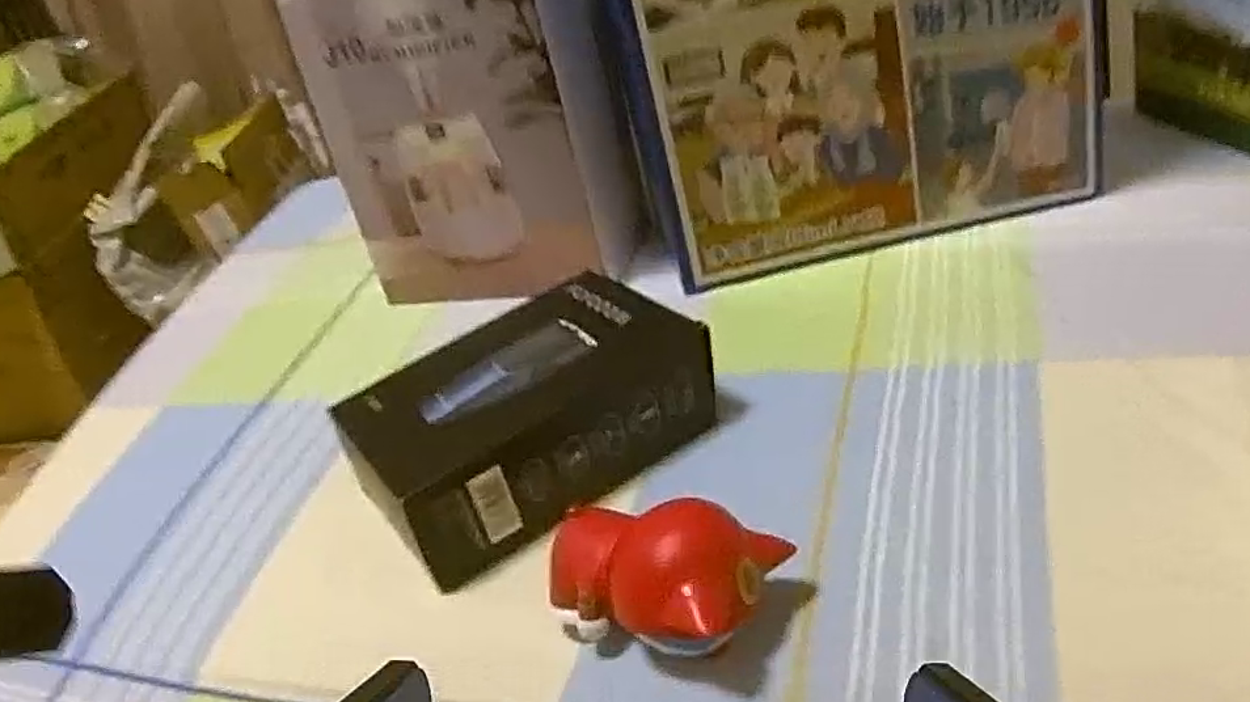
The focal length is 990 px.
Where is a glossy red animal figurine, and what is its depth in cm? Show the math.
Position in the image: (672, 576)
Edge pixels: (657, 649), (680, 499)
Apparent span = √((680 − 657)² + (649 − 499)²) = 152 px
True span ≈ 4.4 cm
Depth = focal length × true span ÷ apparent span = 990 × 4.4 ÷ 152 = 28.7 cm
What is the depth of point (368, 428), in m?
0.351
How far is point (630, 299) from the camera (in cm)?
38.3
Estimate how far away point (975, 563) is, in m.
0.302
